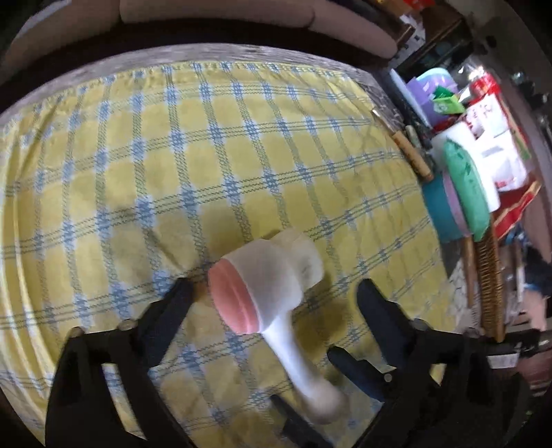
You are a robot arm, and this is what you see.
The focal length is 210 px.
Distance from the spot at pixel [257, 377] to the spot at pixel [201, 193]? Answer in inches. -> About 4.7 in.
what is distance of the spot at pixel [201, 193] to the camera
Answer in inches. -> About 4.9 in.
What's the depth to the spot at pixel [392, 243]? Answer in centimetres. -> About 17.6 cm.
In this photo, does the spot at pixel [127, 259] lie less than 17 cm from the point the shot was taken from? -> Yes.
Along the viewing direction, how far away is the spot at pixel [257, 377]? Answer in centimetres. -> About 10.4 cm.
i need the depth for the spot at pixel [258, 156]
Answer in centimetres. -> About 14.6 cm.
